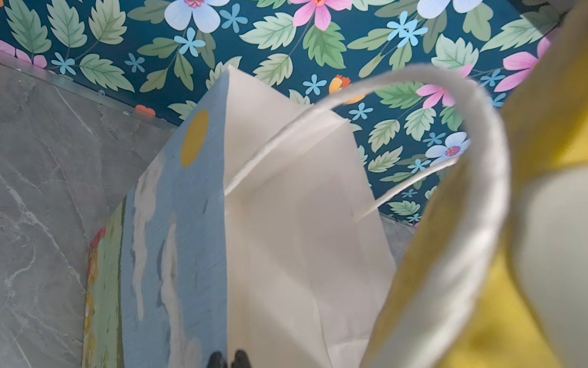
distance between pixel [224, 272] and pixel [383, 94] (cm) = 46.1
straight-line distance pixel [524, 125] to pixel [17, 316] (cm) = 37.6
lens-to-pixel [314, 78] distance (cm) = 47.2
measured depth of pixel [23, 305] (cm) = 25.6
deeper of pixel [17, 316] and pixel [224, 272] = pixel [17, 316]
